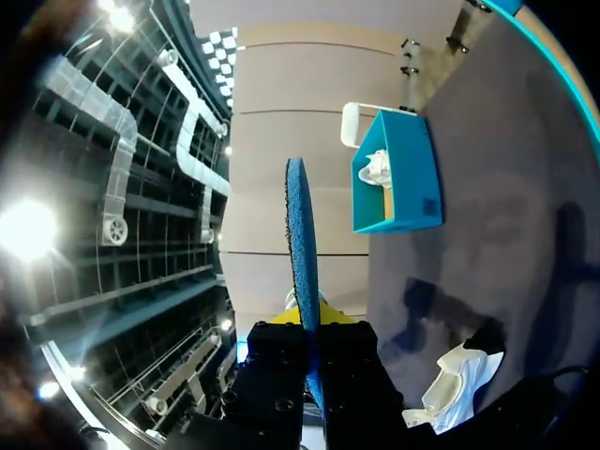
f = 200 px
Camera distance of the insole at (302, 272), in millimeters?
~80 mm
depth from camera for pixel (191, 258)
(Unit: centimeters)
~508.8 cm
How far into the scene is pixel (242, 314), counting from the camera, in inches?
~78.6 in
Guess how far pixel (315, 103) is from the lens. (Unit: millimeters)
~1667 mm
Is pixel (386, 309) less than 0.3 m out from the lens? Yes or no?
No
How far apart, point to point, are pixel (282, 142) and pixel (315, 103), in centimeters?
~51.9 cm
